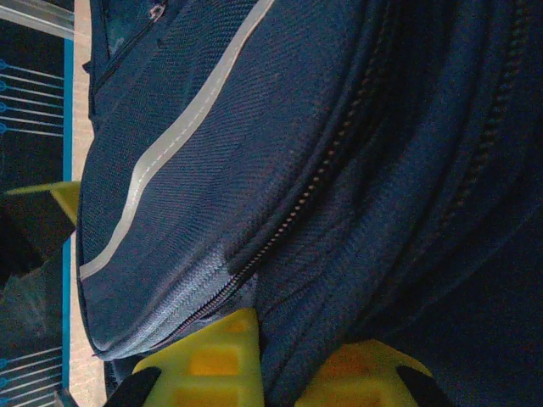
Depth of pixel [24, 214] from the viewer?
About 24 centimeters.
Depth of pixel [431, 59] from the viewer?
About 6 centimeters.
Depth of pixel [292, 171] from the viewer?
About 7 centimeters.
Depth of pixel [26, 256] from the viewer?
About 25 centimeters.
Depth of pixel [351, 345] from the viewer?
About 7 centimeters.
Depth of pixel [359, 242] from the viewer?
About 6 centimeters.
